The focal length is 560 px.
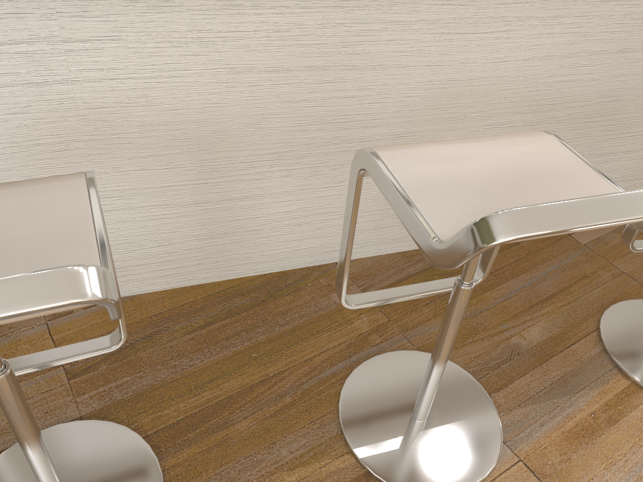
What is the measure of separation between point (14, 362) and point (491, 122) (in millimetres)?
1407

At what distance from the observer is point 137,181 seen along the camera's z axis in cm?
144

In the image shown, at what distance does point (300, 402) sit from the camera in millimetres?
1441

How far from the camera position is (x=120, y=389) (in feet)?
4.69

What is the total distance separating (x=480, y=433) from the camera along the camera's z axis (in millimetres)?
1400

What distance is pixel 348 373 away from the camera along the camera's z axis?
5.00 ft

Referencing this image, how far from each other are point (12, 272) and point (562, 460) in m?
1.30

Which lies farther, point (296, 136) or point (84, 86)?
point (296, 136)

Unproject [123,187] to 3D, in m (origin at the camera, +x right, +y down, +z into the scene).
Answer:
(-0.51, -0.14, 1.44)

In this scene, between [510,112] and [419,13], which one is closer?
[419,13]

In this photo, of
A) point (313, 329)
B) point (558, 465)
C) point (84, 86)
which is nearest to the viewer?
point (84, 86)

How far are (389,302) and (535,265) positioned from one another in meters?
0.84

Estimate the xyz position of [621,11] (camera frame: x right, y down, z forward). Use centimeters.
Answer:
(85, -65, 158)

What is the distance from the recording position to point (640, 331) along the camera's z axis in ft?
5.64

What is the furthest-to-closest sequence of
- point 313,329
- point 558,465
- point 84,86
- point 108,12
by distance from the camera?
point 313,329
point 558,465
point 84,86
point 108,12

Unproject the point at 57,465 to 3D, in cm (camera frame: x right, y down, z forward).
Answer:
(-59, 51, 125)

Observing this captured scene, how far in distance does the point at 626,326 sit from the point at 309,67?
1250 millimetres

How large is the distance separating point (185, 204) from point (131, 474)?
689mm

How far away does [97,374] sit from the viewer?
1458mm

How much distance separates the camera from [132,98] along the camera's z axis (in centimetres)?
130

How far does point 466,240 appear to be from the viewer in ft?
2.37

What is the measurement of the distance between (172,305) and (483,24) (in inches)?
46.3
